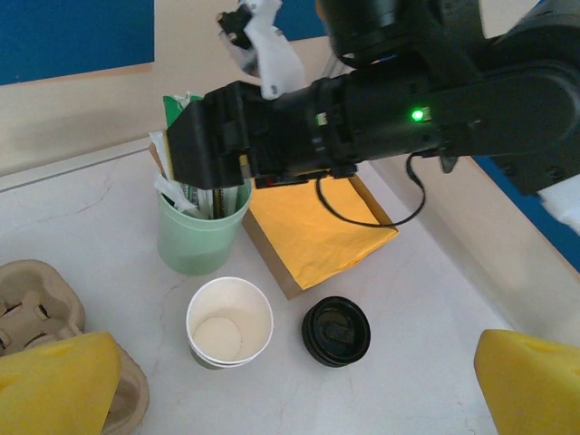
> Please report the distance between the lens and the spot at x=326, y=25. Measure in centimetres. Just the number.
18.7
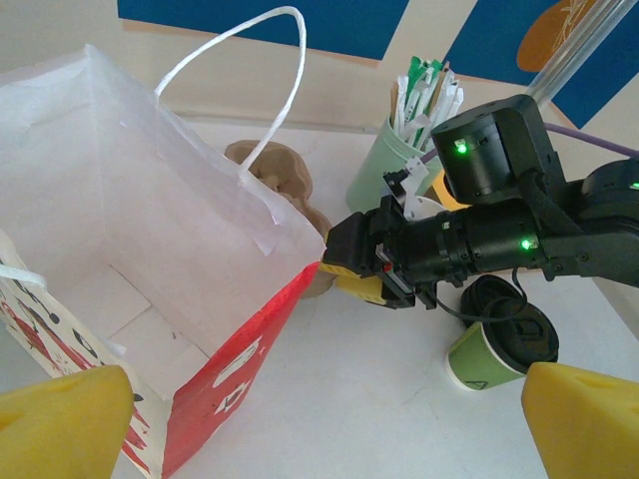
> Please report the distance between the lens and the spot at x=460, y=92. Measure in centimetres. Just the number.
52.6
